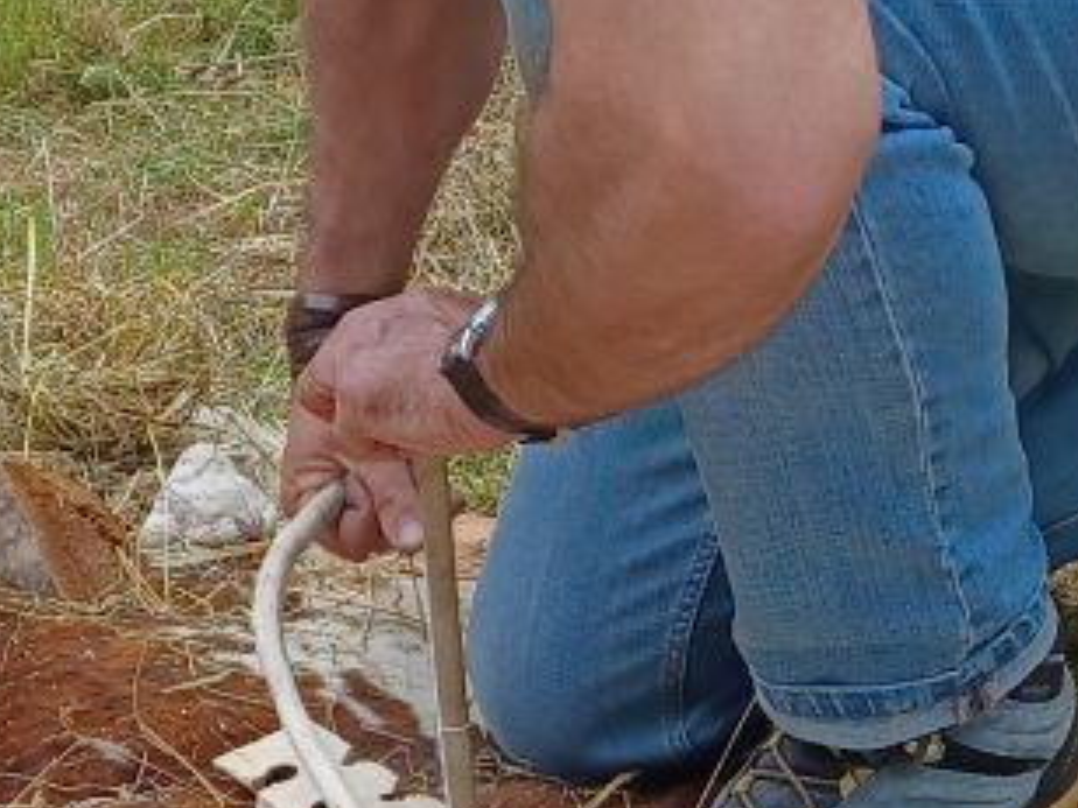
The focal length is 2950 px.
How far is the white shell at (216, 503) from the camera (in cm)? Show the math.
Opposite edges: (144, 518), (277, 518)
Real size ≈ 12.3 cm
Size in pixels = 277 - 144 = 133 px
Distance = focal length · real size / size in pixels = 2950 · 12.3 / 133 = 272.8 cm
